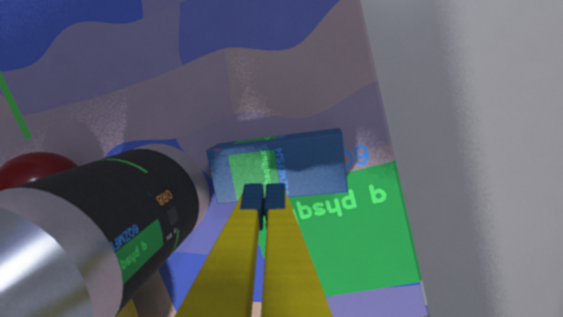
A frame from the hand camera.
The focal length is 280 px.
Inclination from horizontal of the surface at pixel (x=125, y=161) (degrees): 90 degrees
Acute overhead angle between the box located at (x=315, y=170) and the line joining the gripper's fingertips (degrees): 7 degrees
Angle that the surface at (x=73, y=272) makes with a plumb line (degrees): 33 degrees
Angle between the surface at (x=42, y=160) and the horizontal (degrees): 79 degrees
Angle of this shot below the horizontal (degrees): 74 degrees
